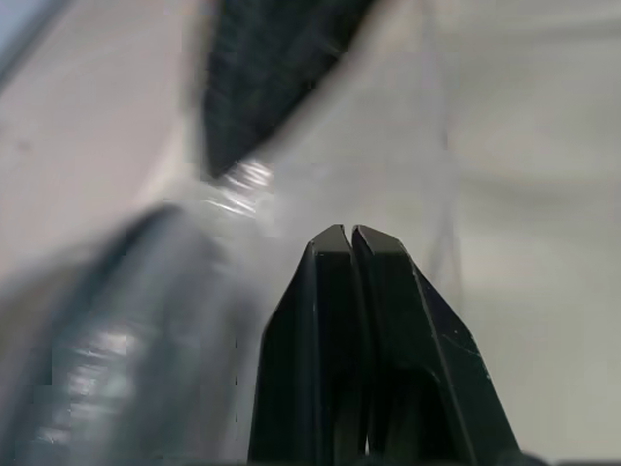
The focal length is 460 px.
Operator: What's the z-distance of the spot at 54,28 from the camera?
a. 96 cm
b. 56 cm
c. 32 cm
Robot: b. 56 cm
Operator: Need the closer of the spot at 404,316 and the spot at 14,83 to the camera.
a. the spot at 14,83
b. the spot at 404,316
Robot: b. the spot at 404,316
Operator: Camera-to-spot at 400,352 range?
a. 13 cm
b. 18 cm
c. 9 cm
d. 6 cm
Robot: d. 6 cm
